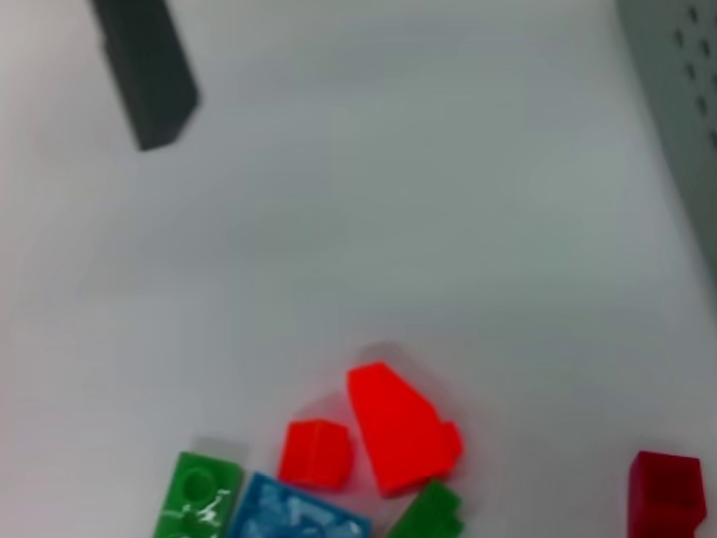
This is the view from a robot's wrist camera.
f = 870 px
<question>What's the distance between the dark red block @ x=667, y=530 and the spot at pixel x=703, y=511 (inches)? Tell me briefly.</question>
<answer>Looks like 0.4 inches.</answer>
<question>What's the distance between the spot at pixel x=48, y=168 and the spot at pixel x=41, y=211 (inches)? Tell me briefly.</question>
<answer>Looks like 0.5 inches.</answer>
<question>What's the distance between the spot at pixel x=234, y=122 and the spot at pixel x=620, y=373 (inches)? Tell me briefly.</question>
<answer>Looks like 5.3 inches.</answer>
